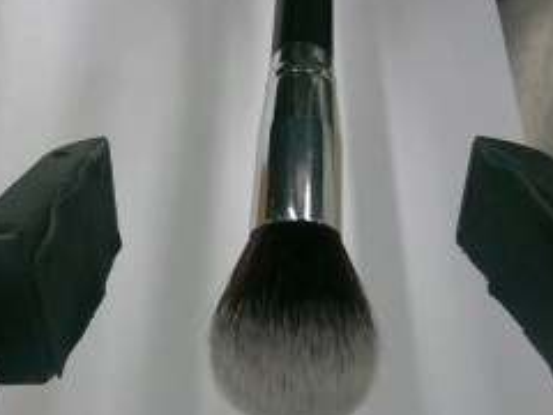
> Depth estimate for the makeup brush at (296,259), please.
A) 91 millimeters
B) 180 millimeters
A
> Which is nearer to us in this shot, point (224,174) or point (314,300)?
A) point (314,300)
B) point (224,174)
A
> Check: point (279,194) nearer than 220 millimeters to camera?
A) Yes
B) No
A
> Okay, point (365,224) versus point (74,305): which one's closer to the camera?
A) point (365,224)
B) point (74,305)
B
